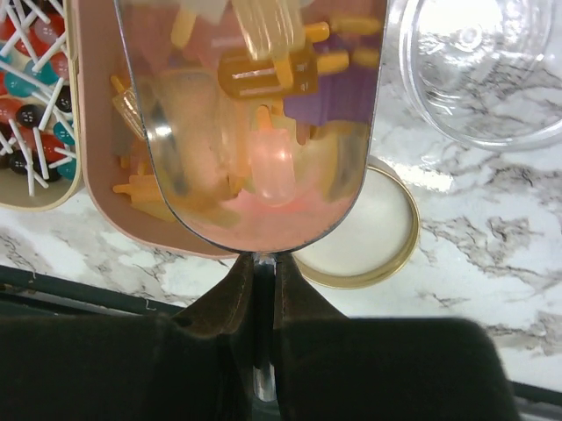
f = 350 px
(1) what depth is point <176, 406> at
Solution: Depth: 45 millimeters.
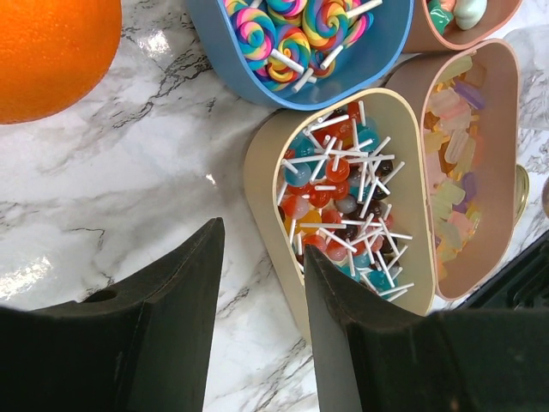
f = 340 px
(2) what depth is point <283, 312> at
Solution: Depth: 242 millimeters.
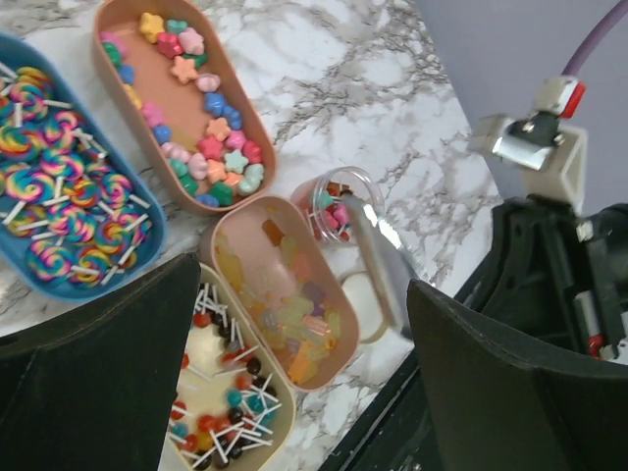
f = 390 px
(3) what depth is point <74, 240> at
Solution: Depth: 284 millimeters.
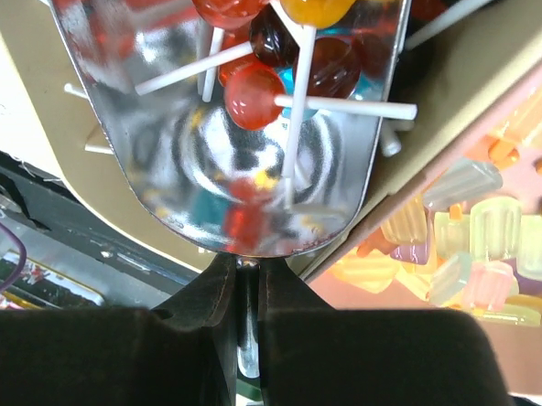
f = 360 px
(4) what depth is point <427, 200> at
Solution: Depth: 123 millimeters.
